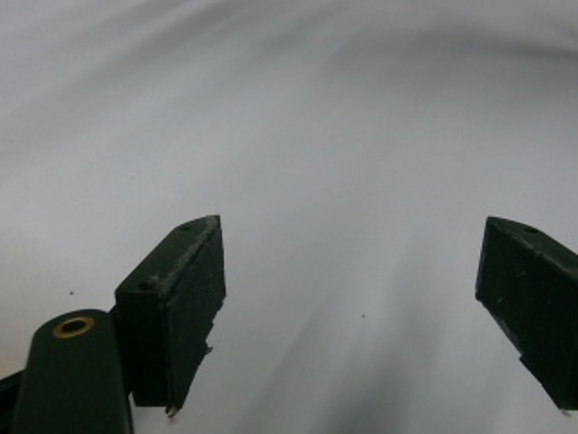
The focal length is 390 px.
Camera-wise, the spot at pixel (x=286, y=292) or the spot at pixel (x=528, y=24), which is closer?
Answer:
the spot at pixel (x=286, y=292)
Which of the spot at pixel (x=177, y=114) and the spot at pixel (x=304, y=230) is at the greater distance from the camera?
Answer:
the spot at pixel (x=177, y=114)
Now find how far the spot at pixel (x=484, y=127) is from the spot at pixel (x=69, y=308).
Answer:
~21.1 cm
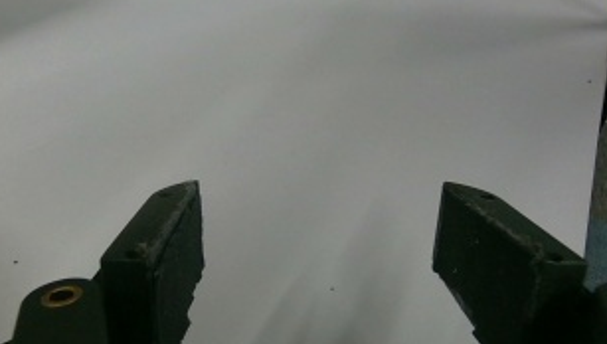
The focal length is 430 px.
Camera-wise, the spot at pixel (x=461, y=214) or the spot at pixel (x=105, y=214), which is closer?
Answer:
the spot at pixel (x=461, y=214)
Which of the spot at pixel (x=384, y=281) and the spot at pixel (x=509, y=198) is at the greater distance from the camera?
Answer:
the spot at pixel (x=509, y=198)
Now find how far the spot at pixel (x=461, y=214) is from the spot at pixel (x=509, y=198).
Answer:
~9.6 cm
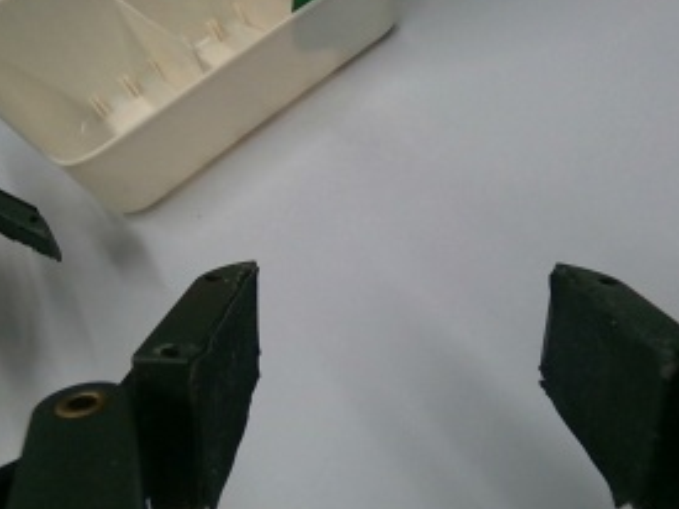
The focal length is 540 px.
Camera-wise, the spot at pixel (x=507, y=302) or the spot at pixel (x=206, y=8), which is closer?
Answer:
the spot at pixel (x=507, y=302)
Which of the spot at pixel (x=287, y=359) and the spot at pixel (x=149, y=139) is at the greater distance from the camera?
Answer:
the spot at pixel (x=149, y=139)
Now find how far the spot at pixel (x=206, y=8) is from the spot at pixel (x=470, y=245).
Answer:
~28.5 cm
